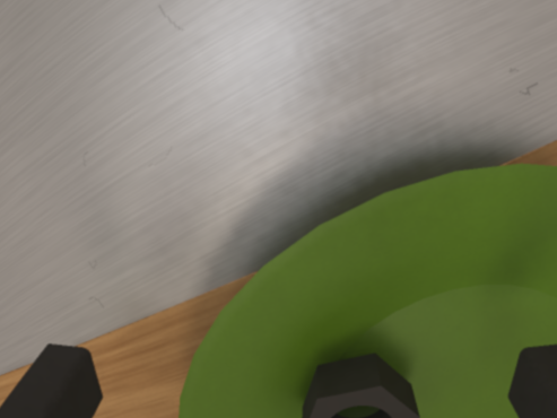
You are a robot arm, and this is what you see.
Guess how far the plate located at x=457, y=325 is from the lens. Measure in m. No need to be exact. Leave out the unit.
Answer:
0.11
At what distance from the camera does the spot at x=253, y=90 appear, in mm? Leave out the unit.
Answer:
102
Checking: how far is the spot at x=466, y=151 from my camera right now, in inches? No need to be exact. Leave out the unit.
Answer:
4
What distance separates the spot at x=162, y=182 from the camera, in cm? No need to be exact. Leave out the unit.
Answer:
11
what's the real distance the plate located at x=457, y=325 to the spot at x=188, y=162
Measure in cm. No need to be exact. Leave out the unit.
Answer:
8
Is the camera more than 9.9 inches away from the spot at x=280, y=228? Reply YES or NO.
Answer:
NO
